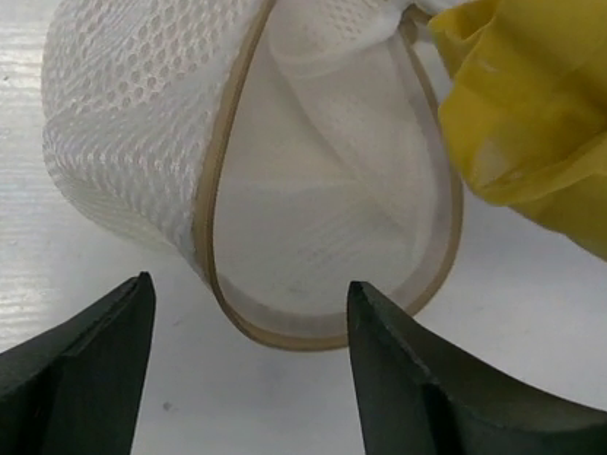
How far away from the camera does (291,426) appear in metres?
0.298

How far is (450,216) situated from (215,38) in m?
0.149

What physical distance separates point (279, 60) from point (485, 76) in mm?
114

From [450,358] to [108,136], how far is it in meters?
0.118

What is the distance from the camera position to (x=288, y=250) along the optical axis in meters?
0.221

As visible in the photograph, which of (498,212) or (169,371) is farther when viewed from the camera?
(498,212)

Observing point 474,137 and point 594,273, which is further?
point 594,273

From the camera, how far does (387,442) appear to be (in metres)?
0.101

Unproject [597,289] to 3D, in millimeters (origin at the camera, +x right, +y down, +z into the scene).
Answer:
(174, 37, 346)

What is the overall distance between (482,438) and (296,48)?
0.209 metres

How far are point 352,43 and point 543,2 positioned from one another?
14.0 centimetres

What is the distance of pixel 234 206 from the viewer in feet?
0.684

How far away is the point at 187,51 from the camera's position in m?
0.165

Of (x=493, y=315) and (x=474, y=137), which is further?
(x=493, y=315)

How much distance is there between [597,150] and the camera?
119 mm

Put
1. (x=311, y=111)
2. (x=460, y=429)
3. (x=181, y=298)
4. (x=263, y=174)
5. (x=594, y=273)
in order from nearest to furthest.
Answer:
(x=460, y=429) → (x=263, y=174) → (x=311, y=111) → (x=181, y=298) → (x=594, y=273)

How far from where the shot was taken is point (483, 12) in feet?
0.499

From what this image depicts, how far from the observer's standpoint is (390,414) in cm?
10.0

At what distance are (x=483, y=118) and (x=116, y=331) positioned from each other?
98 mm

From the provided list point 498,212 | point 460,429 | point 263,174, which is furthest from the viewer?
point 498,212

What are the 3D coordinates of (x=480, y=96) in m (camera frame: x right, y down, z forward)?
(0.043, -0.032, 0.141)

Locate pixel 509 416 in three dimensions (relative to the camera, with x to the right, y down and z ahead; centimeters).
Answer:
(2.3, 2.1, 6.6)

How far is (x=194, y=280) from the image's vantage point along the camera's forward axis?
272 millimetres
